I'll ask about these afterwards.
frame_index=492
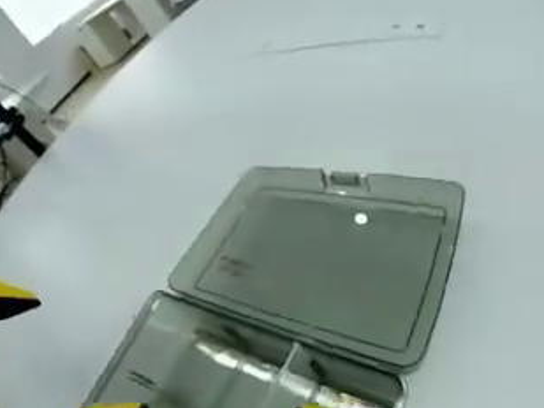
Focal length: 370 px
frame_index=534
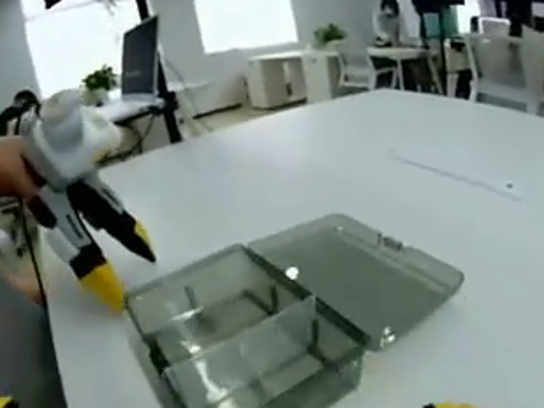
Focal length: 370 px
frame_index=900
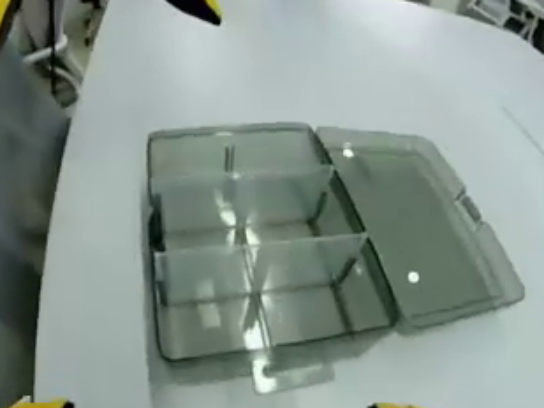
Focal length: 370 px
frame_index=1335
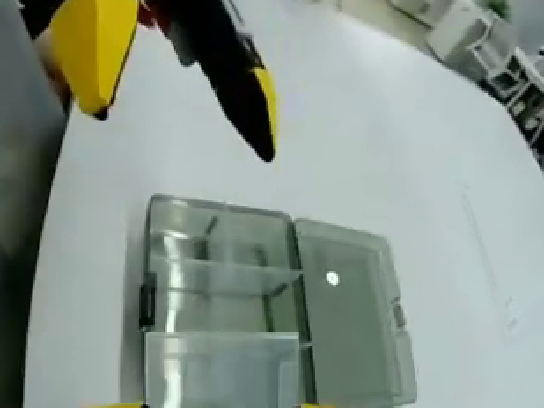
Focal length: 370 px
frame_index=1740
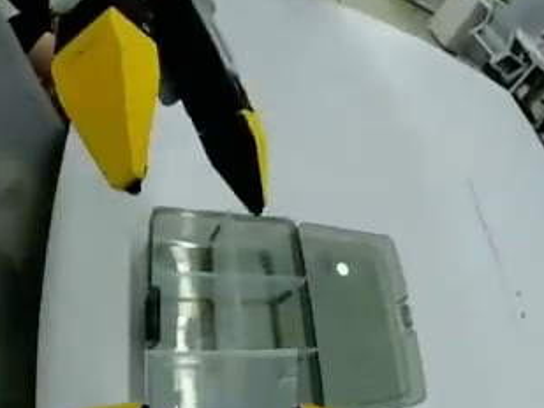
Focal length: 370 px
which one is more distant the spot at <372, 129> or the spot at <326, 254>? When the spot at <372, 129> and the spot at <326, 254> are compared by camera distance, the farther is the spot at <372, 129>.
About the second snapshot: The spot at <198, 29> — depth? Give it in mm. The camera depth at the spot at <198, 29> is 4778 millimetres.
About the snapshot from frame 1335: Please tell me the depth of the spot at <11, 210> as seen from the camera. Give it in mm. The distance between the lens and the spot at <11, 210> is 246 millimetres.
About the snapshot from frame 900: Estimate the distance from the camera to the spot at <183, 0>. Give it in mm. The range from the camera to the spot at <183, 0> is 235 millimetres.
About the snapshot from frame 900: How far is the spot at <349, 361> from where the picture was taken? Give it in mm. The camera is separated from the spot at <349, 361> by 199 millimetres.
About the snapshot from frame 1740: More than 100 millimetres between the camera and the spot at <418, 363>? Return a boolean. true
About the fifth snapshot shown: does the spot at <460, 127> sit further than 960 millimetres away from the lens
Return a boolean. false
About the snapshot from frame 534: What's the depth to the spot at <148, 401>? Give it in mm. The spot at <148, 401> lies at roughly 233 millimetres from the camera.
